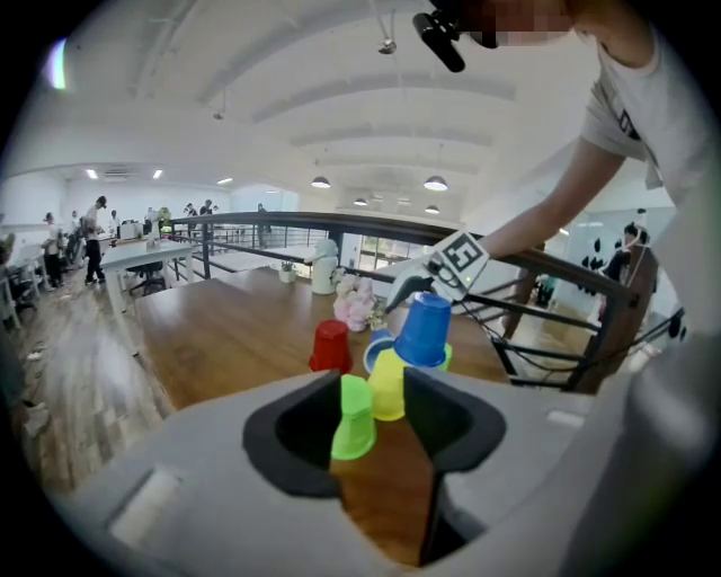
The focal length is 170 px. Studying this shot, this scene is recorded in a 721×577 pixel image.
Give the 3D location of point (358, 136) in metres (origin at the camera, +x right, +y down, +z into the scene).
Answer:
(-0.236, -3.720, 3.418)

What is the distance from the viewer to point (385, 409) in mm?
188

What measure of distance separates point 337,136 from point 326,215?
453.6 cm

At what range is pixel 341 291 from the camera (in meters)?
0.430

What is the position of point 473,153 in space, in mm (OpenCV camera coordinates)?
(2411, -3038, 2924)

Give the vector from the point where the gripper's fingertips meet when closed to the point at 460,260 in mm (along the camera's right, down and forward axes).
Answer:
(144, -95, 150)

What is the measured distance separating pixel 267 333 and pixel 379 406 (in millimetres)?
271

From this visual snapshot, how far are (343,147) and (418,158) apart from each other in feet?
6.650

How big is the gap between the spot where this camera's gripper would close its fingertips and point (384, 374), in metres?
0.092

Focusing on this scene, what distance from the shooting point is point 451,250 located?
27.0cm

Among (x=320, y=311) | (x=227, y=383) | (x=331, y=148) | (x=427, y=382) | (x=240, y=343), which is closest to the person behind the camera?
(x=427, y=382)

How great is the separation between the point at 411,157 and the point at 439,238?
4.474m

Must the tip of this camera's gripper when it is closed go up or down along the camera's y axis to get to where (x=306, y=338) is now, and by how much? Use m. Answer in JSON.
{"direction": "down", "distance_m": 0.057}

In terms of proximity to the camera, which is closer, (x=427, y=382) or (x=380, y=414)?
(x=427, y=382)

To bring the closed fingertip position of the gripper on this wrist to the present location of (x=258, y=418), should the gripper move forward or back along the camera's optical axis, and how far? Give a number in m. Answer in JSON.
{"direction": "back", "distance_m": 0.060}

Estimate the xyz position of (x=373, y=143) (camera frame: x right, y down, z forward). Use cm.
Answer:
(12.9, -359.3, 353.6)

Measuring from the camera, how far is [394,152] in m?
3.650

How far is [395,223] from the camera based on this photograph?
1.971ft

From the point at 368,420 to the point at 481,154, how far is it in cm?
491.0

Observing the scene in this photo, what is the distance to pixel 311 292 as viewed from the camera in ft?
1.884

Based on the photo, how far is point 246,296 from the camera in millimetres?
455

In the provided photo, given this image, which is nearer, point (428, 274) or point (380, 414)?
point (380, 414)

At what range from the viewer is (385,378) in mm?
185

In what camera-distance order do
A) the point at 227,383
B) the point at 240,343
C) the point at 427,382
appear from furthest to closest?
the point at 240,343 → the point at 227,383 → the point at 427,382

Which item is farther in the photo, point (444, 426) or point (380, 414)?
point (380, 414)

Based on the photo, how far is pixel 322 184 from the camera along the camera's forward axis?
403.6 cm

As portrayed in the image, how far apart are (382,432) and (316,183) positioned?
4.976 metres
